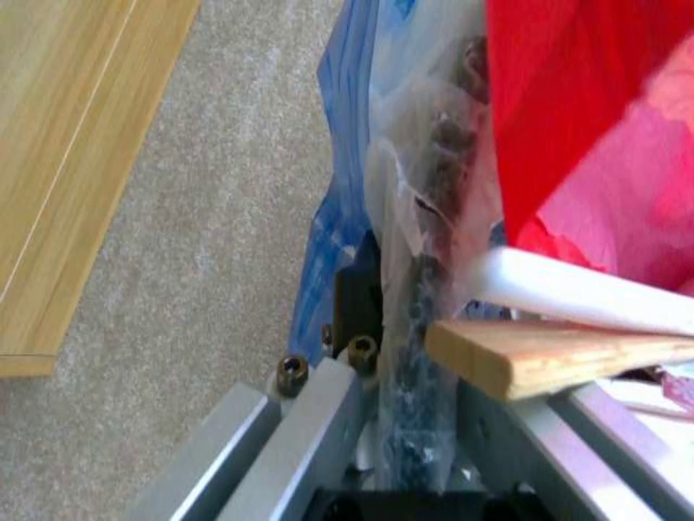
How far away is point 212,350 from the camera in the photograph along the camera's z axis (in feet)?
1.337

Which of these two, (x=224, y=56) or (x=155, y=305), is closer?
(x=155, y=305)

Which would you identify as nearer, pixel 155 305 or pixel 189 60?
pixel 155 305

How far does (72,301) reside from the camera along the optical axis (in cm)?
40.2

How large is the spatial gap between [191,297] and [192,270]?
0.025 m

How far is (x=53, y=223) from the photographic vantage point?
13.81 inches

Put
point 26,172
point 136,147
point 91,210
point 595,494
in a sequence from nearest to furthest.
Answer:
point 595,494 → point 26,172 → point 91,210 → point 136,147

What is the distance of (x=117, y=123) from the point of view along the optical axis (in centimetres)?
40.2

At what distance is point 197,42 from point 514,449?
0.529 m

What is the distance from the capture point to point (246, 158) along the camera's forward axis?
17.67 inches

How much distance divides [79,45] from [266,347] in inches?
11.98

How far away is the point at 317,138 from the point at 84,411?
36.1cm

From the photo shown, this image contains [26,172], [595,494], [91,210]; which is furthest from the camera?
[91,210]

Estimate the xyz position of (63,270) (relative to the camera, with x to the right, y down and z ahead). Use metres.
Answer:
(-0.305, 0.008, 0.379)

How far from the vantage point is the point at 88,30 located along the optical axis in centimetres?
36.0

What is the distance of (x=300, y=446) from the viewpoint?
75mm

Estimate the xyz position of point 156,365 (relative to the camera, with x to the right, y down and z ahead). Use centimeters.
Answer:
(-21.7, 9.0, 40.2)

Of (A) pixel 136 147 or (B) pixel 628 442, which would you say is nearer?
(B) pixel 628 442

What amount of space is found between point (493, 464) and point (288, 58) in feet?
1.554

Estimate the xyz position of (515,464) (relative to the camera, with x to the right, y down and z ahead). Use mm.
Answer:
(38, 34, 78)

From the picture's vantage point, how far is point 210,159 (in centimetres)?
44.6

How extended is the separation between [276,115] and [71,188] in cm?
23.5

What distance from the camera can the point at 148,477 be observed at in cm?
38.1
